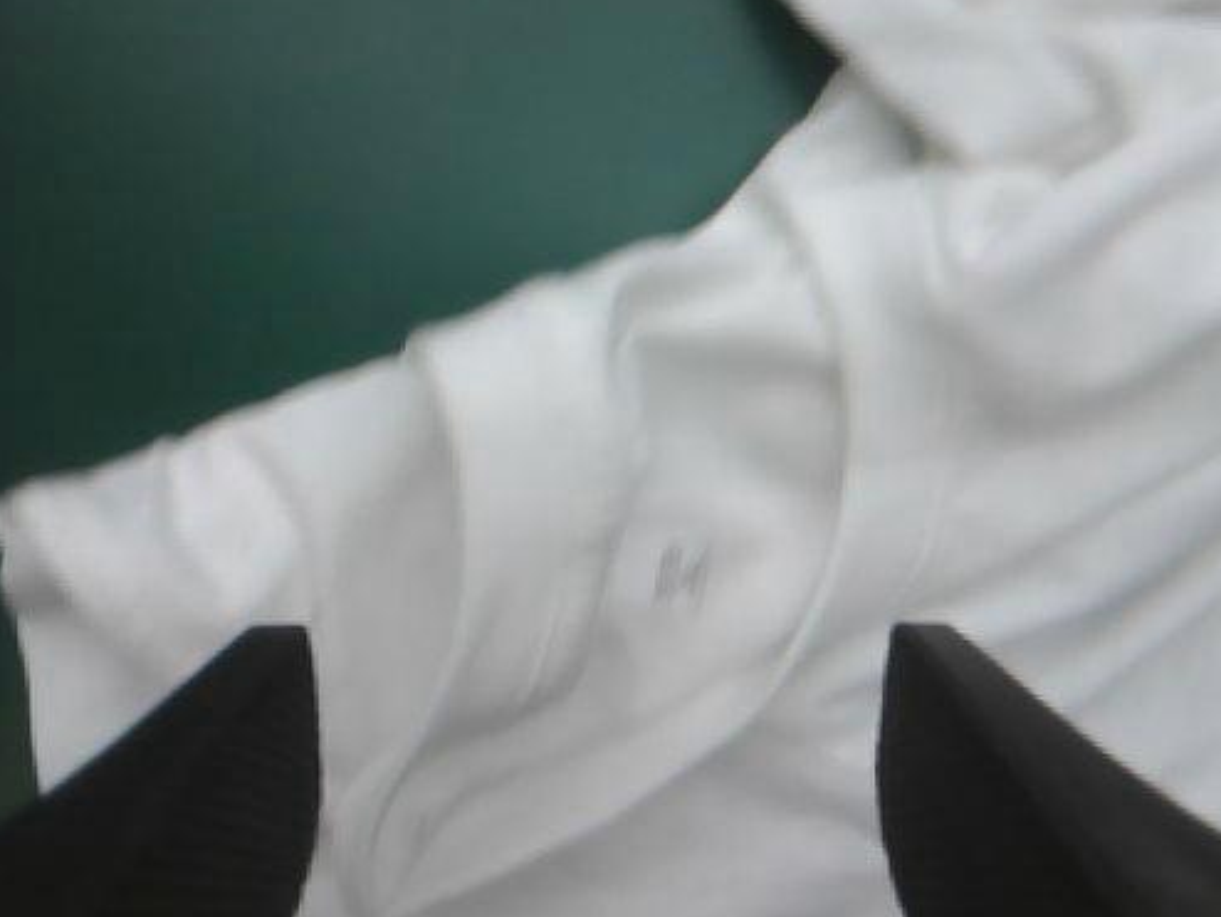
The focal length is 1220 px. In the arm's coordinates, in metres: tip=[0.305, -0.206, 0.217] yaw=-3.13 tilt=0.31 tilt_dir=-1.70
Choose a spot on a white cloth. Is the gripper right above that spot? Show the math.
White cloth: at (1039, 376)
Where the gripper would land: (577, 513)
Gap right in the image ≈ 0.094 m
Gap up in the image ≈ 0.025 m
Image right, in the arm's axes = (cos(yaw), sin(yaw)) = (cos(-3.13), sin(-3.13)) = (-1.000, -0.012)
Image up, in the arm's axes = (-sin(yaw), cos(yaw)) = (0.012, -1.000)
Move = gap right · image right + gap up · image up = 0.094 · (-1.000, -0.012) + 0.025 · (0.012, -1.000) = (-0.094, -0.026) m
New position = tip + move = (0.305, -0.206) + (-0.094, -0.026) = (0.211, -0.232) m
Distance to move = √((-0.094)² + (-0.026)²) = 0.098 m
Lined up (within 0.02 m)? 0.098 ≥ 0.02, so no
